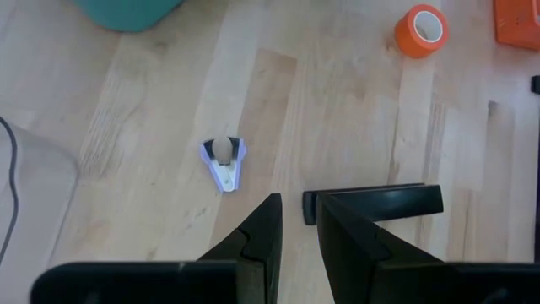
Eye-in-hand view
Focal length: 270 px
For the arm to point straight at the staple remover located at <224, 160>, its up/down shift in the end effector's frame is 4.5 cm down.
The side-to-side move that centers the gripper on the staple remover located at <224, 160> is 5.8 cm to the left.
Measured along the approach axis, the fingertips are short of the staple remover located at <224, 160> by 16.1 cm.
